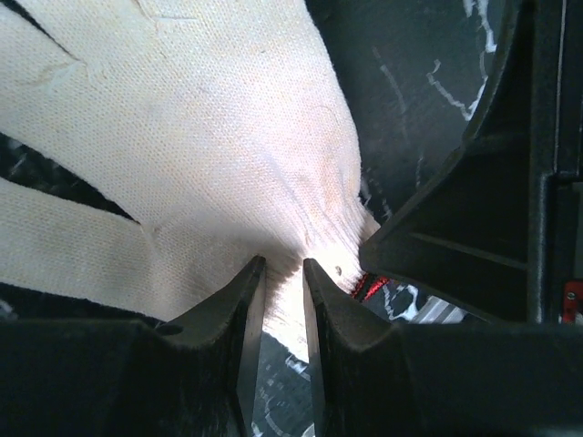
Along the viewing direction, how far away is the surface at [512, 54], in inches?

3.7

Which has more distance from the camera: the surface at [474, 188] or the surface at [416, 24]?

surface at [416, 24]

Where along the depth axis is the surface at [117, 26], counting from the camera, in inches?

4.2

Please give distance of the surface at [474, 188] from the surface at [370, 280]. Measure in inches.

2.9

In this photo, does the surface at [370, 280] lie less than 10 in from the point the shot was taken from? Answer yes or no.

yes

Please tell me the depth of the surface at [365, 61] as seen from the camera. Measure in inches.

6.3

At what distance from the camera does the surface at [484, 300] appear, in inches?

5.0

